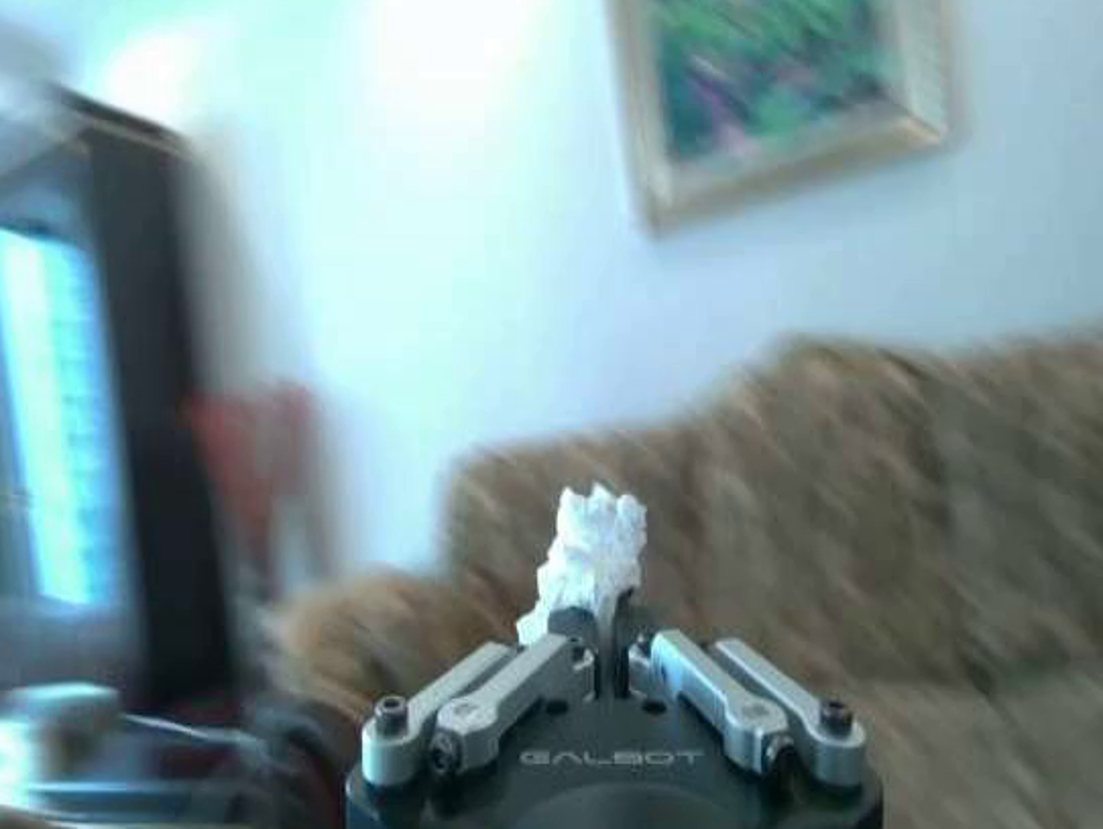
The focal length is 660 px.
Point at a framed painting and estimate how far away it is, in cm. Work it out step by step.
Location: (778, 39)
Edge pixels: (621, 74), (939, 33)
Span in the image = √((939 − 621)² + (74 − 33)²) = 321 px
Physical span ≈ 72.2 cm
Depth = focal length × physical span ÷ span in the image = 660 × 72.2 ÷ 321 = 148.4 cm
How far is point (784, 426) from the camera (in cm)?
135.3
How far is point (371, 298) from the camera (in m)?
2.065
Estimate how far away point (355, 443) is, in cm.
211.2
